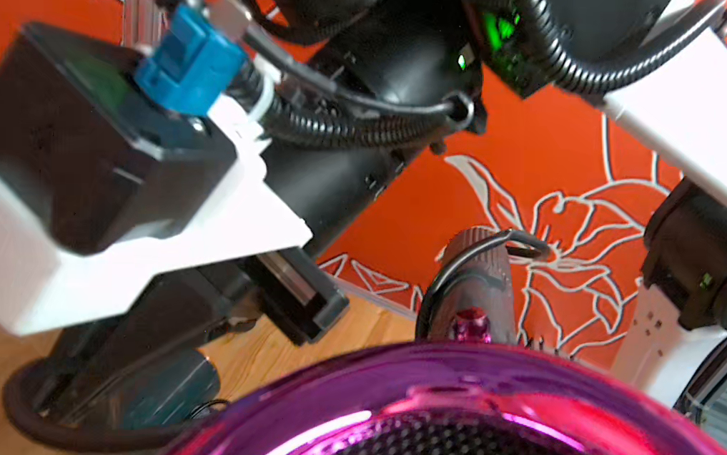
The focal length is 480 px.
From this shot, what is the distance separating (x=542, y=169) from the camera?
692 millimetres

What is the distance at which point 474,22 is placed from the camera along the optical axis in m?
0.186

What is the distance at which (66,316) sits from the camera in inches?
4.05

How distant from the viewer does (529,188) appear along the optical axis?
0.709 metres

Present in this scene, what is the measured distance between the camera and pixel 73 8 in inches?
27.39

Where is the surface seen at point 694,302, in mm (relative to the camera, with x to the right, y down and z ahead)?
(263, 56, 342)

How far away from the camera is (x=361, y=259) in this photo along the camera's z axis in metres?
0.854

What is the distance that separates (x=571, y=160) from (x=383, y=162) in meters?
0.562

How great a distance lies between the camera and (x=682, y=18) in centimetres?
19.4

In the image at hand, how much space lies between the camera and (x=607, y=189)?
672 millimetres

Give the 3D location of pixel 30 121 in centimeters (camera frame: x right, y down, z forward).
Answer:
(-5.5, -1.6, 9.3)

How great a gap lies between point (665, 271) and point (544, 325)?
0.447m

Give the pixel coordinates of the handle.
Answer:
(477, 290)

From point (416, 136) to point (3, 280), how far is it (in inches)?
5.41

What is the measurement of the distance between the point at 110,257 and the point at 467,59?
150 millimetres

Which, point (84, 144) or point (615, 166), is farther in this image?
point (615, 166)

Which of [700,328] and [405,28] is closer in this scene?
[405,28]

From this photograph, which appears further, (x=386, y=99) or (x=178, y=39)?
(x=386, y=99)
